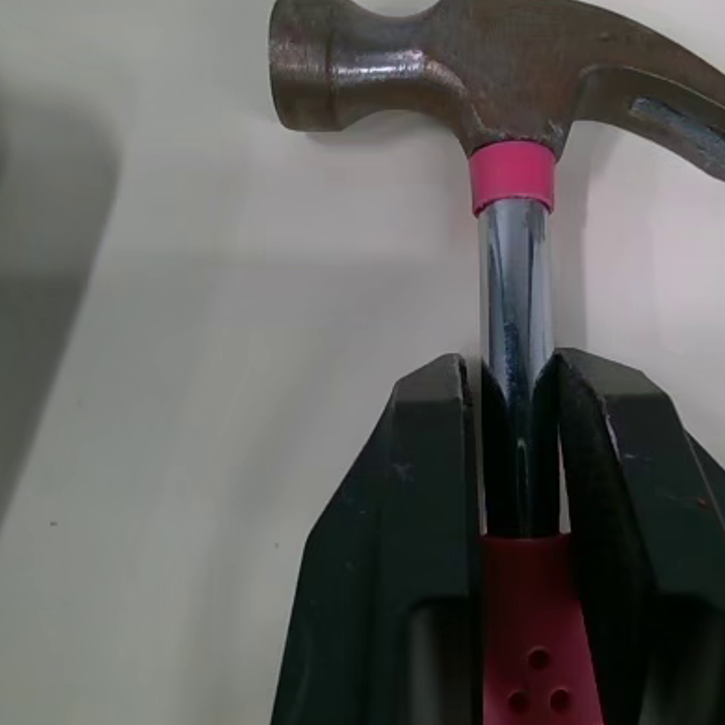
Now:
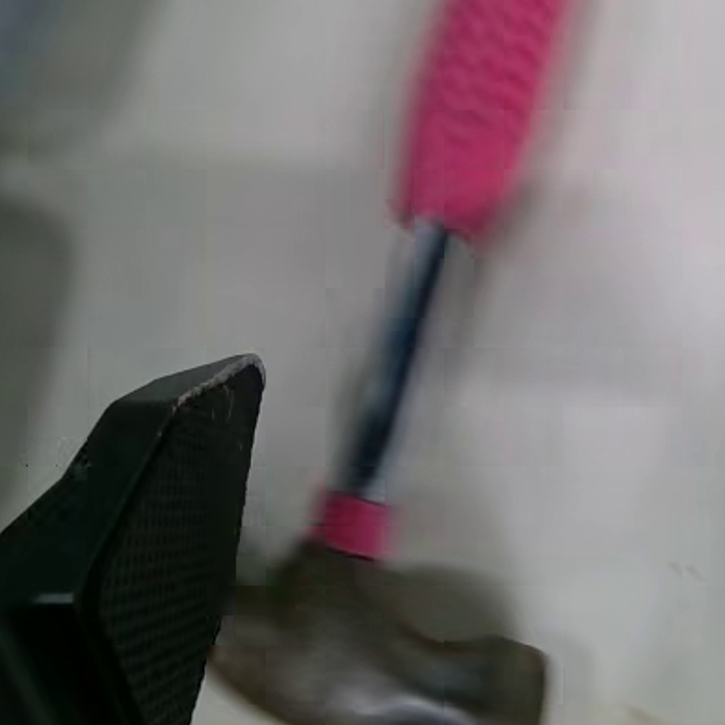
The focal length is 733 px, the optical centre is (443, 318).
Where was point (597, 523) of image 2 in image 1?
out of view
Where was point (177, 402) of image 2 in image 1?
on the gripper
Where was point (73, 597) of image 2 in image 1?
on the gripper
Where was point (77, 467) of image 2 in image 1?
on the gripper
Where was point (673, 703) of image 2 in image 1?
out of view
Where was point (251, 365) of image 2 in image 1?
on the gripper
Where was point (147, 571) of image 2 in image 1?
on the gripper
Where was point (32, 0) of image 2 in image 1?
out of view
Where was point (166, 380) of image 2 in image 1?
on the gripper
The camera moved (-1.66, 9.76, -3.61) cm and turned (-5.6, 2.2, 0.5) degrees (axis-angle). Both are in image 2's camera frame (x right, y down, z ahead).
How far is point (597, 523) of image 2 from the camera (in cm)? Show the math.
Same point in image 1: out of view, so can't triangulate
Estimated depth ≈ 11.9 cm
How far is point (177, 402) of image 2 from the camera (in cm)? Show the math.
Same point in image 1: it moves with the camera, so can't triangulate
Estimated depth ≈ 7.5 cm
